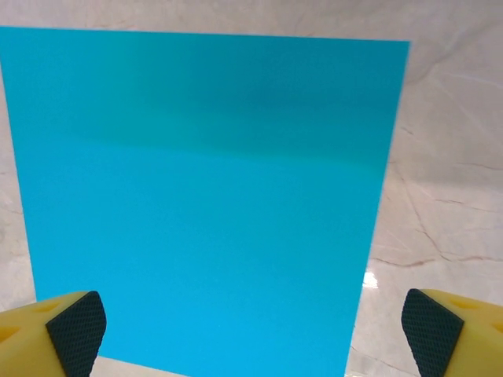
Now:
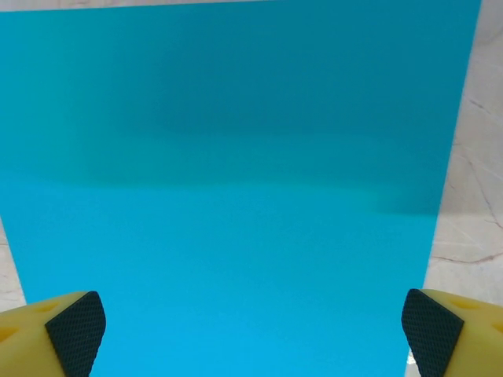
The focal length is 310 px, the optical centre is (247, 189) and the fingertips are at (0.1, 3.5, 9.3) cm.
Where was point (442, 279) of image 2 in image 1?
[379, 279]
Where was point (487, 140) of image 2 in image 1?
[416, 160]
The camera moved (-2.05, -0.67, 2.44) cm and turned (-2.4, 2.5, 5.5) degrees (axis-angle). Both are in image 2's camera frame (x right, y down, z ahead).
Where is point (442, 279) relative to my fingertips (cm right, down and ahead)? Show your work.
Match in image 1: (379, 279)
Lens distortion: small
Corrected for the turn = (379, 279) rotated by (2.4, -2.5, -5.5) degrees = (369, 252)
Shift in x = 369 − 442 = -73 px
Pixels from centre = 369 − 247 = 122 px
Depth = (focal length × move right − pixels from centre × move ahead) ÷ shift = (310 × (-2.05) − 122 × 2.44) ÷ (-73) = (-635.5 − 297.68) ÷ (-73) = -933.18 ÷ (-73) = 12.8 cm
Right of the camera = (x − centre x) × depth ÷ focal length = (442 − 247) × 12.8 ÷ 310 = 8.1 cm
Down from the camera = (y − centre y) × depth ÷ focal length = (279 − 189) × 12.8 ÷ 310 = 3.7 cm
Offset = (right, down, depth) − fingertips = (8.1, 3.7, 12.8) − (0.1, 3.5, 9.3) = (8.0, 0.2, 3.5) cm
Between the fingers? no
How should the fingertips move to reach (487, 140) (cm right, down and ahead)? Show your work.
Match in image 1: (416, 160)
Lens distortion: small
Corrected for the turn = (416, 160) rotated by (2.4, -2.5, -5.5) degrees = (396, 132)
Shift in x = 396 − 487 = -91 px
Pixels from centre = 396 − 247 = 149 px
Depth = (focal length × move right − pixels from centre × move ahead) ÷ shift = (310 × (-2.05) − 149 × 2.44) ÷ (-91) = (-635.5 − 363.56) ÷ (-91) = -999.06 ÷ (-91) = 11.0 cm
Right of the camera = (x − centre x) × depth ÷ focal length = (487 − 247) × 11.0 ÷ 310 = 8.5 cm
Down from the camera = (y − centre y) × depth ÷ focal length = (140 − 189) × 11.0 ÷ 310 = -1.7 cm
Offset = (right, down, depth) − fingertips = (8.5, -1.7, 11.0) − (0.1, 3.5, 9.3) = (8.4, -5.2, 1.7) cm
Between the fingers? no
